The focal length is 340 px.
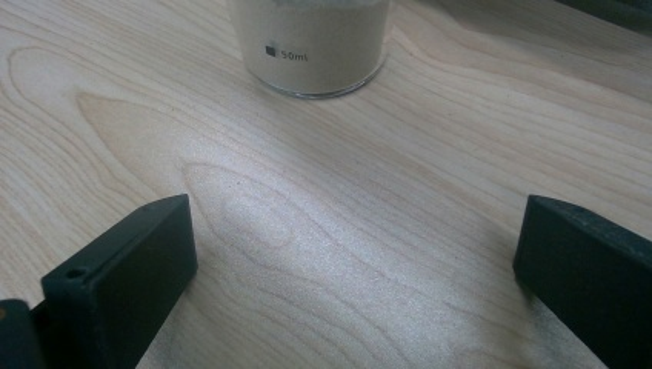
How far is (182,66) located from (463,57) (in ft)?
0.36

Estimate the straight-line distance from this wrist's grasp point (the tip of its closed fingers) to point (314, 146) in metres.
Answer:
0.02

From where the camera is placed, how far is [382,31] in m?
0.11

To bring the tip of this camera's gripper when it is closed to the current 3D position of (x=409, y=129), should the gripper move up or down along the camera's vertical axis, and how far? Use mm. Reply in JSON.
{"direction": "up", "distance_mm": 26}

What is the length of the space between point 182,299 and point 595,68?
0.17 m

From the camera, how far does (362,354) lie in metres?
0.08

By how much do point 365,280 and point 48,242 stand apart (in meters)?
0.09

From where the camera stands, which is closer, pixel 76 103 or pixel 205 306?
pixel 205 306

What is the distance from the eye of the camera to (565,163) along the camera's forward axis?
108 millimetres

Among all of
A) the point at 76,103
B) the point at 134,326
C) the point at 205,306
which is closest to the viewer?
the point at 134,326

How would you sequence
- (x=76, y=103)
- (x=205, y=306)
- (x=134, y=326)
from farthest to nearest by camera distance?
1. (x=76, y=103)
2. (x=205, y=306)
3. (x=134, y=326)

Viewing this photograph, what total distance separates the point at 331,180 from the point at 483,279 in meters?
0.05

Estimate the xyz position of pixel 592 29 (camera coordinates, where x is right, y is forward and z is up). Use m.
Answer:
(0.111, 0.138, 0.064)

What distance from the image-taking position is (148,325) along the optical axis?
2.63 inches

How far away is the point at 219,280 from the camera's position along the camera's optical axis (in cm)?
9.3

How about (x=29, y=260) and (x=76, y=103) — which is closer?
(x=29, y=260)

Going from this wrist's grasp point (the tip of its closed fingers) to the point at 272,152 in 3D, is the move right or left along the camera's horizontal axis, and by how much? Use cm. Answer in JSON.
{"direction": "left", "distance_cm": 2.6}

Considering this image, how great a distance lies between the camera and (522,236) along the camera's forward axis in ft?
0.26

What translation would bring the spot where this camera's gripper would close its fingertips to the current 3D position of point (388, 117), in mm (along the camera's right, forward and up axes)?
(13, 6, 30)

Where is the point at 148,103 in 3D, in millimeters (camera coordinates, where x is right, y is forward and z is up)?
(-65, 123, 30)

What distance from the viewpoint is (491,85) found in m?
0.12

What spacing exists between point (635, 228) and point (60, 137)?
0.19 meters

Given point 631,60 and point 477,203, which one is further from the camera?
point 631,60

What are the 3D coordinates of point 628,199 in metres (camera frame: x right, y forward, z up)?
(0.093, 0.102, -0.004)

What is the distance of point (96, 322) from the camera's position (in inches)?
2.12

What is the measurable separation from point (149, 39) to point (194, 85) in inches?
1.38

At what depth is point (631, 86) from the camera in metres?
0.12
